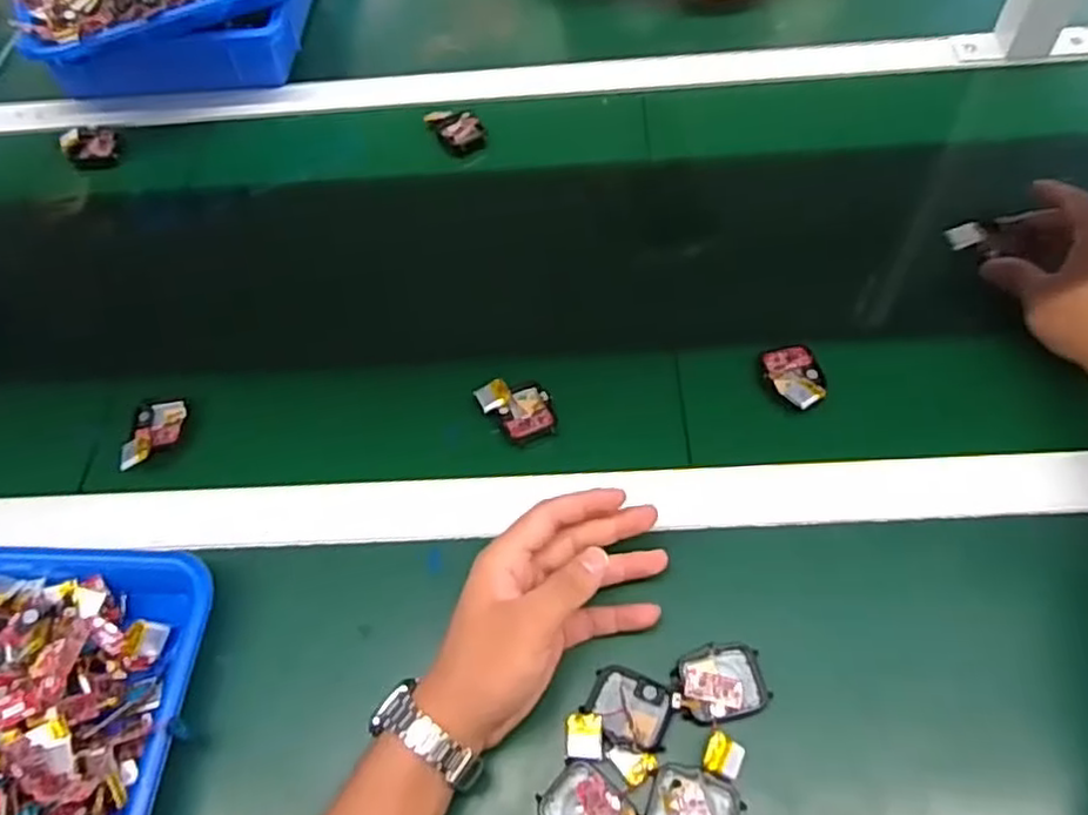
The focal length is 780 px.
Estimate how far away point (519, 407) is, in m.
0.522
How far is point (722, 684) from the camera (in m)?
0.419
